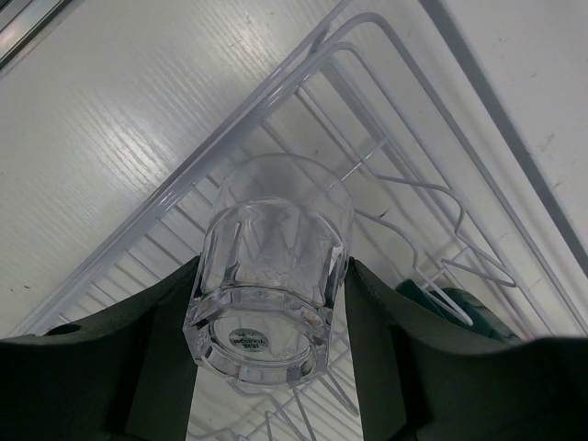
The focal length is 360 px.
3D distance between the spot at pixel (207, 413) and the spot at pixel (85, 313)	13.2 centimeters.
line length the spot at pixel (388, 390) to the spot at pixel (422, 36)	22.6 centimeters.
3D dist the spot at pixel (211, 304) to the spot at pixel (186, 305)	1.1 centimeters.
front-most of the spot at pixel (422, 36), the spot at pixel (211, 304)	The spot at pixel (211, 304).
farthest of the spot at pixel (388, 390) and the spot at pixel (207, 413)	The spot at pixel (207, 413).
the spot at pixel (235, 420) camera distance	31.0 centimeters.
